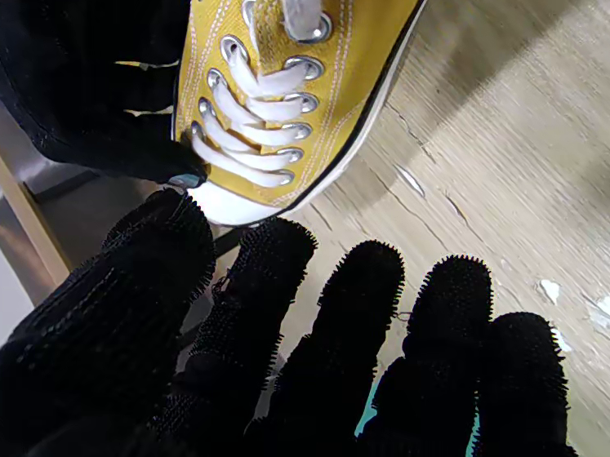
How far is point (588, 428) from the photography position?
0.201 metres

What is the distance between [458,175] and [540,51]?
0.057m

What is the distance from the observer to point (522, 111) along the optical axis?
0.496ft

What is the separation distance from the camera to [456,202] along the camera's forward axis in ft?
0.633

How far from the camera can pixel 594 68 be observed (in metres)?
0.129

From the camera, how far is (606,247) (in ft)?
0.505

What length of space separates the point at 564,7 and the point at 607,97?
2.7 centimetres

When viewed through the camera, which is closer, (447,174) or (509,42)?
(509,42)

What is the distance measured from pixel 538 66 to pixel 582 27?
0.050ft

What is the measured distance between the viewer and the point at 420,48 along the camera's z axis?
0.547ft

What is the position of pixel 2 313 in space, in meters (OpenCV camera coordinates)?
(-0.359, 0.101, 0.488)

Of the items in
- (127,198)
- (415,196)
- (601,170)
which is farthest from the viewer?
(127,198)

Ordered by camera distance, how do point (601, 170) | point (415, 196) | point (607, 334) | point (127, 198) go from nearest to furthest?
1. point (601, 170)
2. point (607, 334)
3. point (415, 196)
4. point (127, 198)

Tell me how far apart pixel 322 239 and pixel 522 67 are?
177 mm

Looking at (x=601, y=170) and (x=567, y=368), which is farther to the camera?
(x=567, y=368)

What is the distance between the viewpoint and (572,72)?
0.134m

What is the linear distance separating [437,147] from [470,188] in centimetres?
2.1

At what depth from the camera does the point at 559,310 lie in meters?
0.181

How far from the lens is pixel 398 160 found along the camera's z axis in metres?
0.206

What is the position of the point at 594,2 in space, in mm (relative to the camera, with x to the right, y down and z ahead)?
(72, -57, 121)

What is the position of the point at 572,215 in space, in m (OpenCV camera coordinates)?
(0.086, -0.004, 0.156)

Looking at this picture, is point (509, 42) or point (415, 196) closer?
point (509, 42)

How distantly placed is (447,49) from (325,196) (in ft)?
0.413
